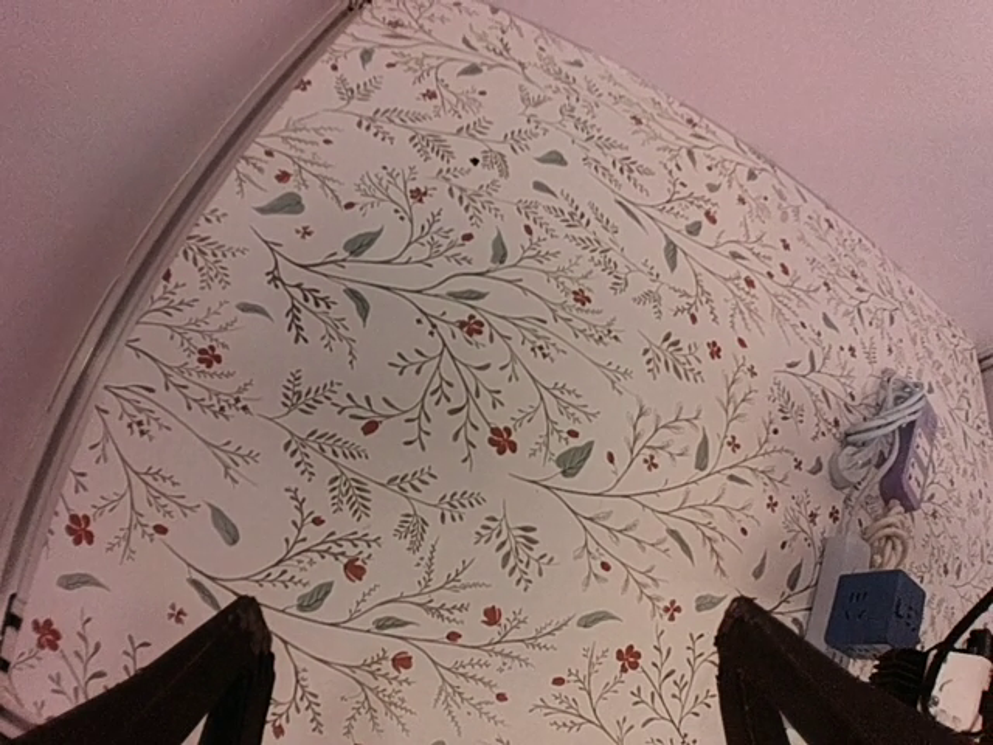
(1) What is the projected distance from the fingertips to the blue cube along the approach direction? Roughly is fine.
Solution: 122 millimeters
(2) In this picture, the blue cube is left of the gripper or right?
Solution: right
